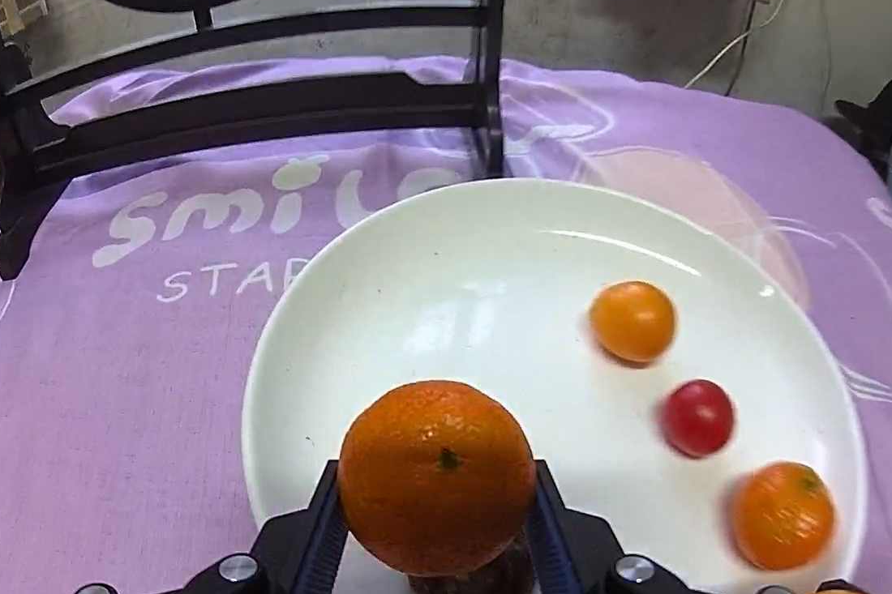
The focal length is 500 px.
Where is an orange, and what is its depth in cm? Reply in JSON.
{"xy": [435, 463], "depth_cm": 9.5}
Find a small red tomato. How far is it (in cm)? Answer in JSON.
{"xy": [696, 420], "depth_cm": 17.2}
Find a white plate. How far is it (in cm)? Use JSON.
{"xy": [475, 284], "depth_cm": 23.5}
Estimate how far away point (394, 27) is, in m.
0.24
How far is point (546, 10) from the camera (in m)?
0.75
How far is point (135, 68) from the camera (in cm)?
23.4
